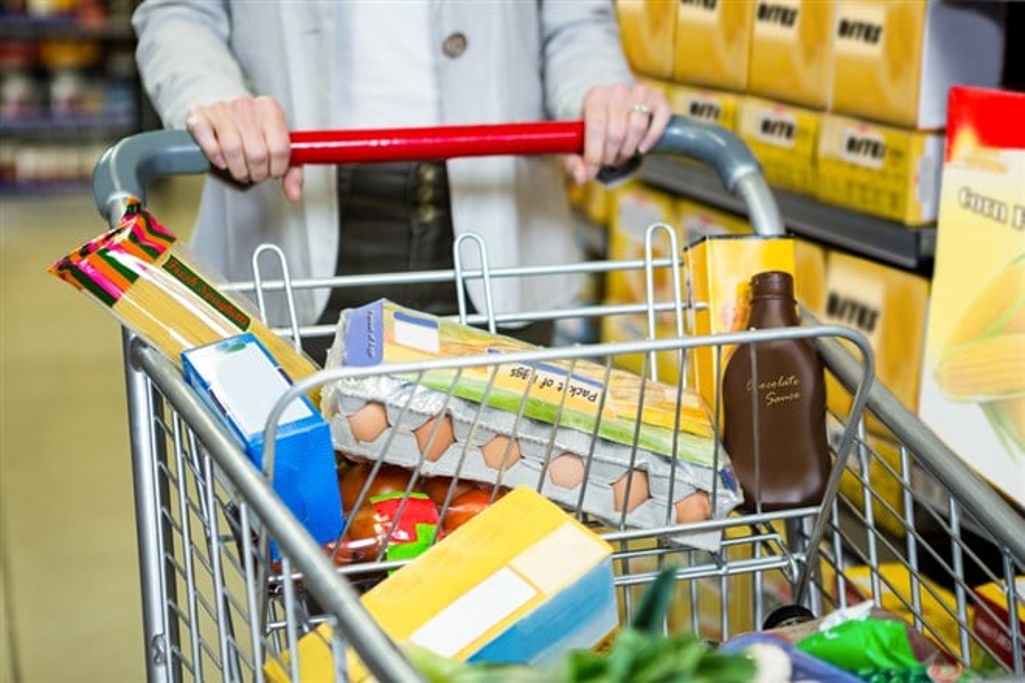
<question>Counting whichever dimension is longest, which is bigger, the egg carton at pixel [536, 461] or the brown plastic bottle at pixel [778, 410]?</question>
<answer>the egg carton</answer>
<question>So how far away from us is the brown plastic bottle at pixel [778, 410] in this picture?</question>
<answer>about 1.59 m</answer>
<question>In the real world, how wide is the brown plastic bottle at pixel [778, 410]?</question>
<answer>about 0.07 m</answer>
